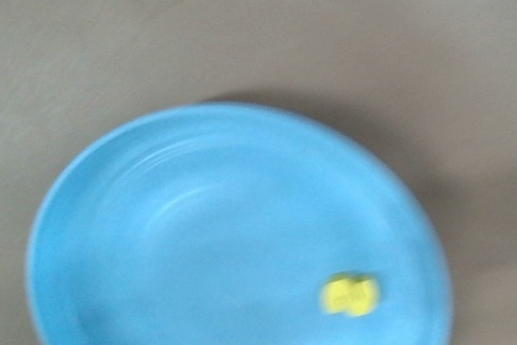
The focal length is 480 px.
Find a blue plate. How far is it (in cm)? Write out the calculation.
Position in the image: (173, 257)
Edge pixels: (27, 283), (441, 249)
Apparent size = √((441 - 27)² + (283 - 249)²) = 415 px
Physical size ≈ 19.2 cm
Depth = focal length × physical size / apparent size = 480 × 19.2 / 415 = 22.2 cm
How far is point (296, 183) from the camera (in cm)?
21.8
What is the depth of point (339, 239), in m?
0.227
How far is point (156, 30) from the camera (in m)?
0.207
